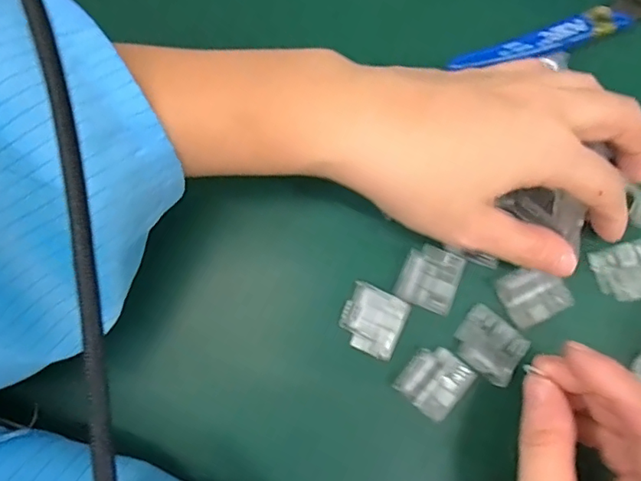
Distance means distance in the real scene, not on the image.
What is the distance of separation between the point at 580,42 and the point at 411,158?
0.13m

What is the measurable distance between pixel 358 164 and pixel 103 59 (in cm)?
9.6

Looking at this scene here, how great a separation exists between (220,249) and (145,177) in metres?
0.08

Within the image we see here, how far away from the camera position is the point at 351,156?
0.638 feet

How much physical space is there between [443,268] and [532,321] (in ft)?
0.16

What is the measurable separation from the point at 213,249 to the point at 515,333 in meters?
0.15

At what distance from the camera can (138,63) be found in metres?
0.18

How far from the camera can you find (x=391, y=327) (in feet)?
0.80

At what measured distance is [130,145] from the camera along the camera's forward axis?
0.587 feet

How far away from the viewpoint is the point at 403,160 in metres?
0.20

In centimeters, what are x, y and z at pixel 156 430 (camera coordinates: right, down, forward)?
(-7.9, 9.2, 25.3)

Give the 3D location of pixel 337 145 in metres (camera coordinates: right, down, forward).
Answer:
(0.006, -0.035, 0.193)

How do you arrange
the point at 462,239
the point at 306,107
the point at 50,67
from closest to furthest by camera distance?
the point at 50,67
the point at 306,107
the point at 462,239

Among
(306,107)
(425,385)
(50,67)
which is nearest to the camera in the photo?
(50,67)

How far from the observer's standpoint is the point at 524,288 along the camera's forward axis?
0.24 meters

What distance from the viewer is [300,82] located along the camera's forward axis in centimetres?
19.0

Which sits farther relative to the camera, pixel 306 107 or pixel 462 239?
pixel 462 239

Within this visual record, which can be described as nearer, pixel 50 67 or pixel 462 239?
pixel 50 67

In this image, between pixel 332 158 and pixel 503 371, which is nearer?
pixel 332 158

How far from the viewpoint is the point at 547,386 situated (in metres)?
0.21

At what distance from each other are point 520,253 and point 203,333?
15.5cm

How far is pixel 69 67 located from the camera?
0.17 metres

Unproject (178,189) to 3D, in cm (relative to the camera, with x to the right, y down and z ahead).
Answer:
(-5.6, -2.0, 20.7)
